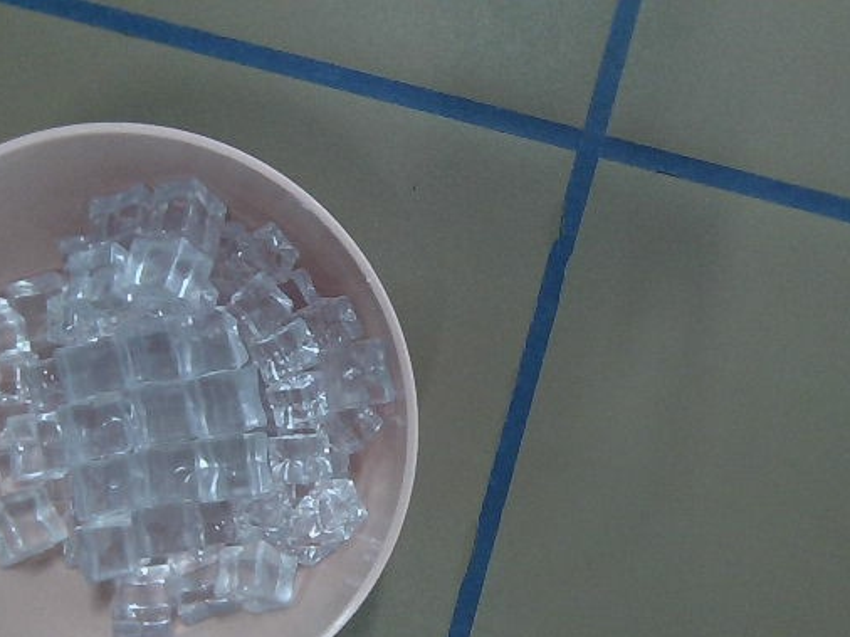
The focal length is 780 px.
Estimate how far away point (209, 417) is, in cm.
29.4
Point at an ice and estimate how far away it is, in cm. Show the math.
Location: (22, 523)
Endpoints: (10, 494), (37, 554)
Size in the image = sqrt((37 - 10)**2 + (554 - 494)**2) = 66 px
Actual size ~ 2.6 cm
Depth = focal length * actual size / size in the image = 780 * 2.6 / 66 = 30.7 cm
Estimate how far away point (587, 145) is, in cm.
34.6
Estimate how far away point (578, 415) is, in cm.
35.3
